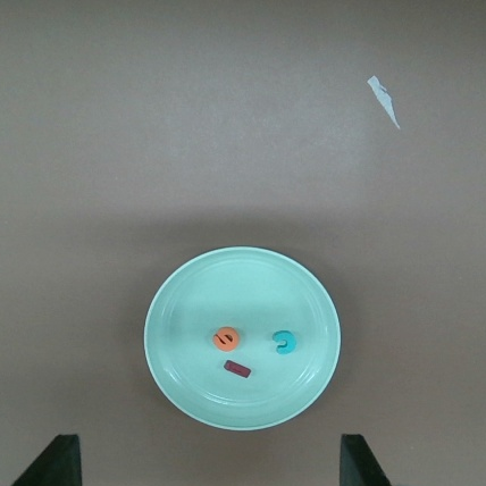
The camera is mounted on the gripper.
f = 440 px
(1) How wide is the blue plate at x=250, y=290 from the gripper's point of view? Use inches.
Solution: 7.8 in
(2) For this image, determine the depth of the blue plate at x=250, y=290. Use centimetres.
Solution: 45.4 cm
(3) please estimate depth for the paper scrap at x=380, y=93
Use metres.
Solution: 0.413 m
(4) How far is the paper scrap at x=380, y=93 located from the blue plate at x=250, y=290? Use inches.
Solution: 8.9 in
